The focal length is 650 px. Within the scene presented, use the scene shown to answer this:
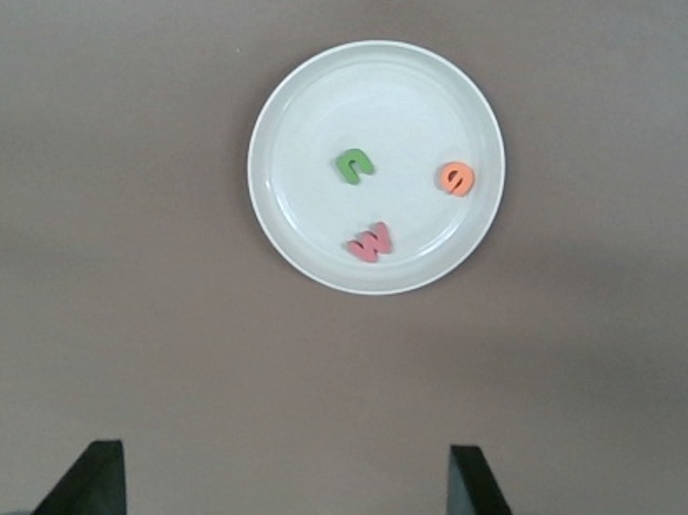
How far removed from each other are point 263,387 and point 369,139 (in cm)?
23.9

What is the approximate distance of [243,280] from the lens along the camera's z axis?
55.4 centimetres

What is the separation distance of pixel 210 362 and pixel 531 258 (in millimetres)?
291

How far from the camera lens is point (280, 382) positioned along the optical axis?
1.899ft

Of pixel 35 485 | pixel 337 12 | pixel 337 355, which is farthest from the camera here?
pixel 35 485

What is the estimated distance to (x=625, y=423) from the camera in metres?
0.575

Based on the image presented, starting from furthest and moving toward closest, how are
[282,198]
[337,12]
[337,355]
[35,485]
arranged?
[35,485], [337,355], [282,198], [337,12]

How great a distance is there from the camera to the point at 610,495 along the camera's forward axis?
0.596 metres

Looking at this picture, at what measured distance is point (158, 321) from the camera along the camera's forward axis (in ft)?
1.864

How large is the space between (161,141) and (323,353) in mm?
226

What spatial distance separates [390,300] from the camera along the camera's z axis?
55.3cm

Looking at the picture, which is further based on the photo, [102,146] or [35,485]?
[35,485]

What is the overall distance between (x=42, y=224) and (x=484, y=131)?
14.75 inches

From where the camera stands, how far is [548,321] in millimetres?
552

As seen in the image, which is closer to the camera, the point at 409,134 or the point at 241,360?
the point at 409,134

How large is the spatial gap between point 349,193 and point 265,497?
0.301 meters

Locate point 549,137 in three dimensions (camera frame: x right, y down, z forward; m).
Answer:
(0.162, -0.095, 0.510)

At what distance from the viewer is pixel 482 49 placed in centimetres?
49.3

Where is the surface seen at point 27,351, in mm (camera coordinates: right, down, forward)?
(-286, 85, 582)

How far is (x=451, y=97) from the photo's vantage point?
489 millimetres

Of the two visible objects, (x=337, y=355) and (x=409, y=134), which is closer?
(x=409, y=134)

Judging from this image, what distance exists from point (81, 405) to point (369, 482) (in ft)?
0.898

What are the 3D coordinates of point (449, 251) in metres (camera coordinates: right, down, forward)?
(0.084, -0.005, 0.521)
